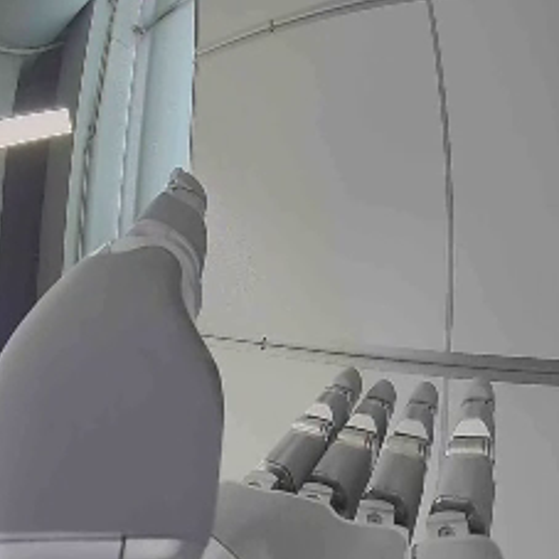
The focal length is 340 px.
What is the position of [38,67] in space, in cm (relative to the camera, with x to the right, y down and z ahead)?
(-125.4, -93.6, 135.1)

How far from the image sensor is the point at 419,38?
85.0 centimetres

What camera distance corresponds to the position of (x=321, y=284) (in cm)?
98.3

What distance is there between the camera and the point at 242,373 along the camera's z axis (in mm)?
1070

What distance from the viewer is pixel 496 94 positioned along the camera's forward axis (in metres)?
0.763

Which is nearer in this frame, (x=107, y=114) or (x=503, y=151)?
(x=503, y=151)

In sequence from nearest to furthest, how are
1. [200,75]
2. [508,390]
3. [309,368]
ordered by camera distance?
[508,390] → [309,368] → [200,75]

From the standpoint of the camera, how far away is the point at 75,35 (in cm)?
128.0

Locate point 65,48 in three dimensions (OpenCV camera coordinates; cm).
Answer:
(-105.1, -96.6, 131.8)

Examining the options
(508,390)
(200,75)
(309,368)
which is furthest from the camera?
(200,75)

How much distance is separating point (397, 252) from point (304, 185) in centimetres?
32.4

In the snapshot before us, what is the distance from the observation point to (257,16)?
109.9 cm

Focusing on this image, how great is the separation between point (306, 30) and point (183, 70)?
1.956ft

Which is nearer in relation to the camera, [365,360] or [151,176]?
[365,360]

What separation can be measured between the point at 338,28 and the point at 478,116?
47.9 cm

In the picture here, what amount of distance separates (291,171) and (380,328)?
0.466 m

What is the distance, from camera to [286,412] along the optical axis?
99.0 centimetres

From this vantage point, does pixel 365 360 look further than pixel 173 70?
No

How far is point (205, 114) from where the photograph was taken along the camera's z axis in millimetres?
1195

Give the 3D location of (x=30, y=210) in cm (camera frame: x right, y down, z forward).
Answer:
(-128.2, -30.5, 141.3)

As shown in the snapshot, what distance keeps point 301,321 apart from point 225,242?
35.3cm

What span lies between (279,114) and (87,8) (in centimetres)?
110.2

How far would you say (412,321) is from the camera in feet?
2.833
